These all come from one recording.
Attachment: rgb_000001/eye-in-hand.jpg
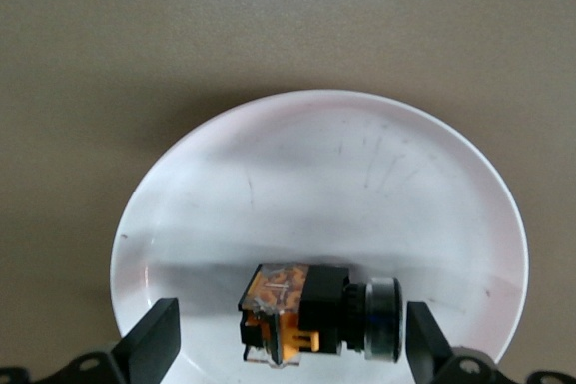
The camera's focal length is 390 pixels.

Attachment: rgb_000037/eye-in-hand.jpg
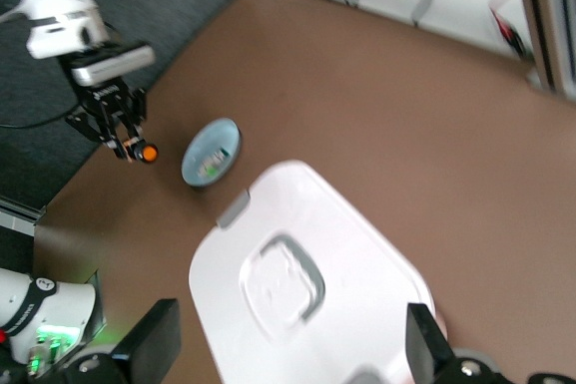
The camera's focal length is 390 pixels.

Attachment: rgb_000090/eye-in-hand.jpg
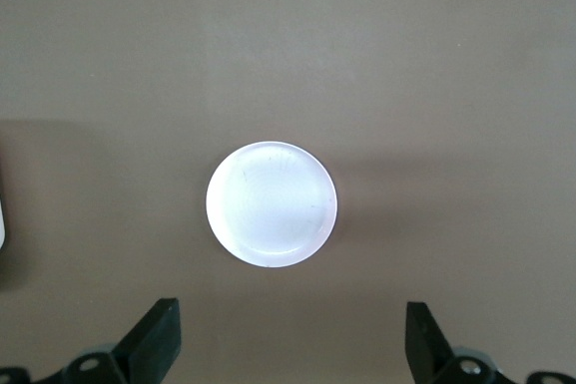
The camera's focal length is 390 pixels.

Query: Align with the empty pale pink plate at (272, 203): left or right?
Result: left
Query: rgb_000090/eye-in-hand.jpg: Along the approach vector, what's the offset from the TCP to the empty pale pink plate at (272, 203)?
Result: approx. 39.7 cm
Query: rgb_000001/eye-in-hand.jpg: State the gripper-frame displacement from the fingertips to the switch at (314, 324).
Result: right by 0.8 cm; down by 0.1 cm; back by 0.9 cm
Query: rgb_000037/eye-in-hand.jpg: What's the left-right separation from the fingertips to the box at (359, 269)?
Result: right by 5.2 cm
